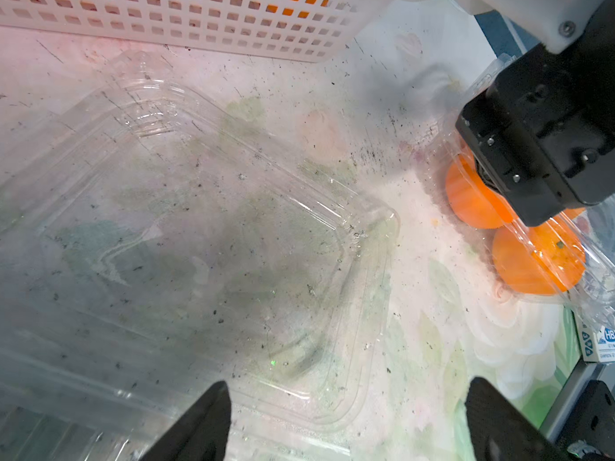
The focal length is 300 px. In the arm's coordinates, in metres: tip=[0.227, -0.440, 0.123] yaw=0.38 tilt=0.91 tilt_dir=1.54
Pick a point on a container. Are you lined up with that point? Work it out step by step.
Container: at (156, 258)
Where the gripper would land if it went straight down: (270, 356)
Error right in the picture: about -0.070 m
Error up in the picture: about 0.051 m
Picture right, in the arm's axes = (cos(yaw), sin(yaw)) = (cos(0.38), sin(0.38)) = (0.929, 0.371)
Picture up, in the arm's axes = (-sin(yaw), cos(yaw)) = (-0.371, 0.929)
Move = error right * picture right + error up * picture up = -0.070 * (0.929, 0.371) + 0.051 * (-0.371, 0.929) = (-0.084, 0.021) m
Goal = tip + move = (0.227, -0.440) + (-0.084, 0.021) = (0.143, -0.419) m
Distance to move = sqrt((-0.084)^2 + 0.021^2) = 0.087 m
Lined up (within 0.02 m)? 0.087 >= 0.02, so no
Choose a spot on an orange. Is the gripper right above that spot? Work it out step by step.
Orange: at (478, 205)
Where the gripper would land if it went straight down: (270, 356)
Error right in the picture: about 0.156 m
Error up in the picture: about 0.105 m
Picture right, in the arm's axes = (cos(yaw), sin(yaw)) = (cos(0.38), sin(0.38)) = (0.929, 0.371)
Picture up, in the arm's axes = (-sin(yaw), cos(yaw)) = (-0.371, 0.929)
Move = error right * picture right + error up * picture up = 0.156 * (0.929, 0.371) + 0.105 * (-0.371, 0.929) = (0.106, 0.155) m
Goal = tip + move = (0.227, -0.440) + (0.106, 0.155) = (0.333, -0.285) m
Distance to move = sqrt(0.106^2 + 0.155^2) = 0.188 m
Lined up (within 0.02 m)? 0.188 >= 0.02, so no
